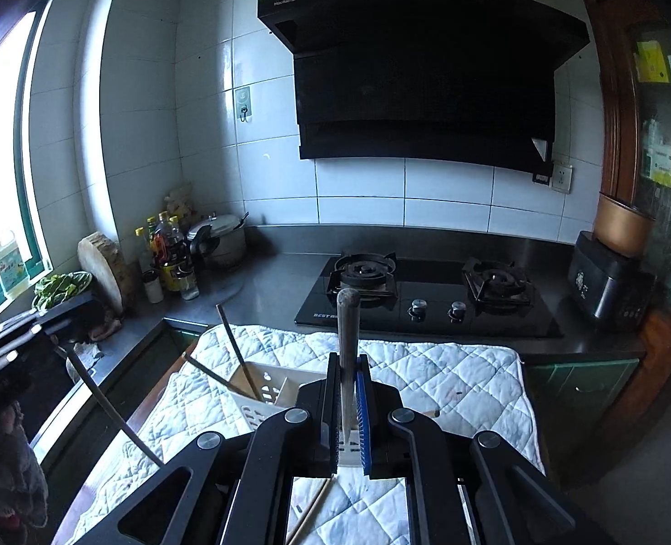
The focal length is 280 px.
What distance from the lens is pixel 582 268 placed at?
24.03 inches

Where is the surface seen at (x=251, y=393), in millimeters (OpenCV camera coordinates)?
(-120, 169, 358)

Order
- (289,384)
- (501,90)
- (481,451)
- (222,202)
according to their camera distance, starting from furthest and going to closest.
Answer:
(222,202) → (501,90) → (289,384) → (481,451)

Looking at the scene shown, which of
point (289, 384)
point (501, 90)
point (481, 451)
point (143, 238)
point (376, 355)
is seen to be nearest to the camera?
point (481, 451)

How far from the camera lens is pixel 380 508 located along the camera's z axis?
273mm

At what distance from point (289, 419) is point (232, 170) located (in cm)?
118.4

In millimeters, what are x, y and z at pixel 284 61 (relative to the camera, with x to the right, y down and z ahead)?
(-199, -808, 829)

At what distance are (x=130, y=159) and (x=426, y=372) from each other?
1211mm

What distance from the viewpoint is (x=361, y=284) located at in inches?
32.51

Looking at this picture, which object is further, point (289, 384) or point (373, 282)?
point (373, 282)

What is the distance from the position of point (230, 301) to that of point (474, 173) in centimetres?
93.5

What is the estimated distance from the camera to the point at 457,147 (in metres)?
0.789

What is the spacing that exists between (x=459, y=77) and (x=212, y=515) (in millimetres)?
997

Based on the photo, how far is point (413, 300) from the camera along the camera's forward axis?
78.1 cm

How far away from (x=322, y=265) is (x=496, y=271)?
1.992 ft

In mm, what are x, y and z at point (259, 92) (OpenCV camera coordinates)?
(-296, -705, 902)

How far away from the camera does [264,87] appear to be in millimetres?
891

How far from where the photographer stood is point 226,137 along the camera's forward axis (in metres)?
1.011

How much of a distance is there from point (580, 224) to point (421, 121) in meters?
0.772

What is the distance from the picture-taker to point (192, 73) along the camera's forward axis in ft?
2.950

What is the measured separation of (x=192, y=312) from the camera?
0.792 metres

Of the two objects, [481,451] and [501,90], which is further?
[501,90]

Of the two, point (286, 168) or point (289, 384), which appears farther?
point (286, 168)
